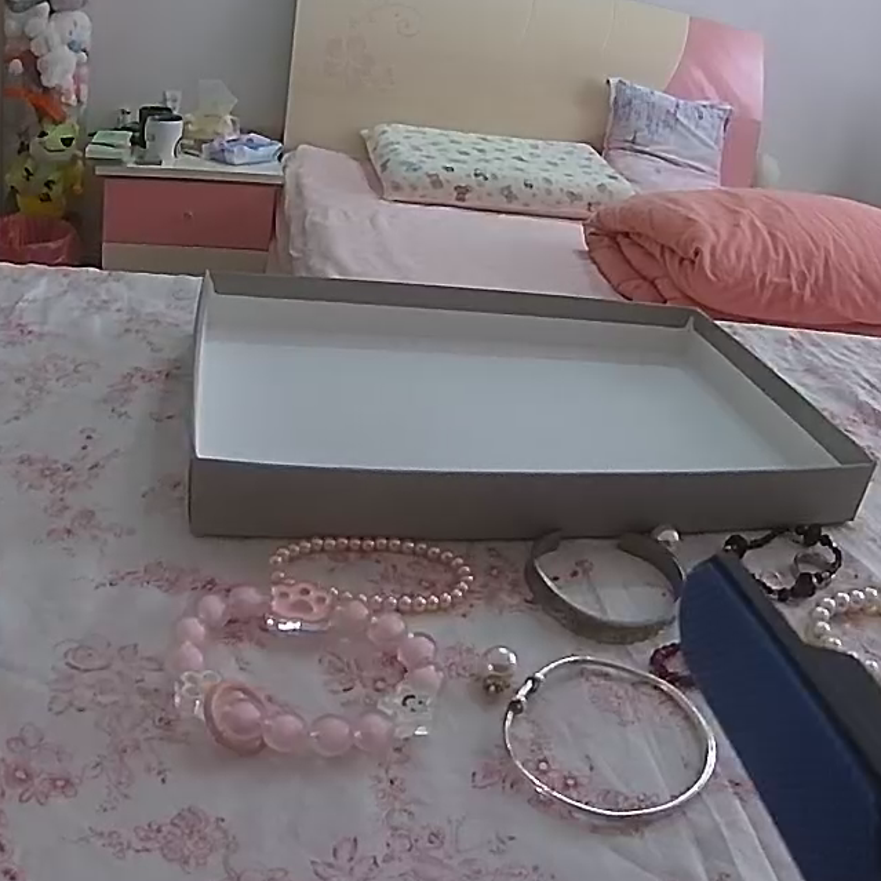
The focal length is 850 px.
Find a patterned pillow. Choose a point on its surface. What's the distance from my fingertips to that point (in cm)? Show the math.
Where the fingertips would meet: at (331, 556), depth: about 13.1 cm
Patterned pillow: at (432, 166), depth: about 198.1 cm
Ahead = object depth - fingertip depth = 198.1 - 13.1 = 185.0 cm
Right of the fingertips: about 23.5 cm
Down from the fingertips: about -43.6 cm
Distance = sqrt(ahead^2 + right^2 + down^2) = sqrt(185.0^2 + 23.5^2 + (-43.6)^2) = 191.5 cm
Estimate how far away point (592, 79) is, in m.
2.336
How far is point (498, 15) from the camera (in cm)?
225.1
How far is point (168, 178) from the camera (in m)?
2.050
